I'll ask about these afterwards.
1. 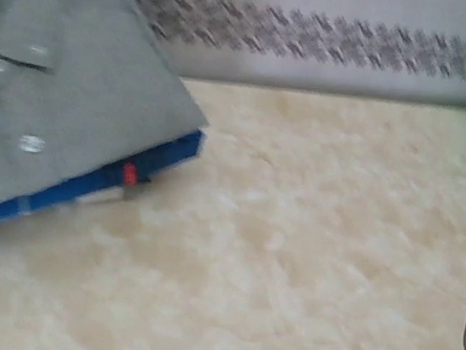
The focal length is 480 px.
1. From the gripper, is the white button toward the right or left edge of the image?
left
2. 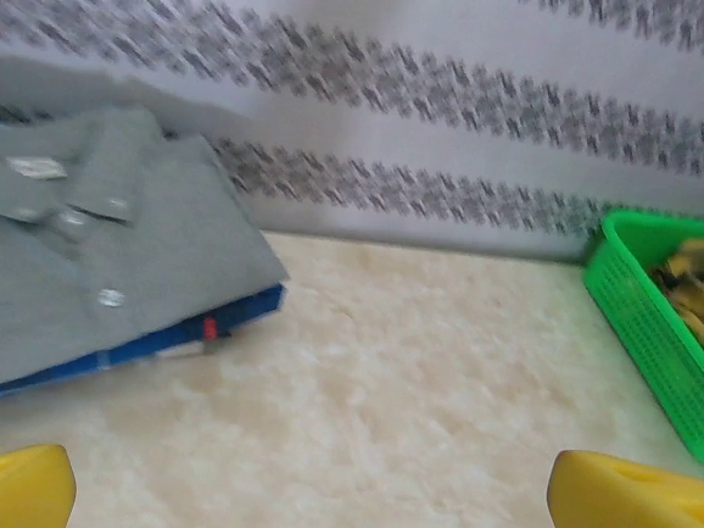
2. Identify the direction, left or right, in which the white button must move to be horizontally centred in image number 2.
right
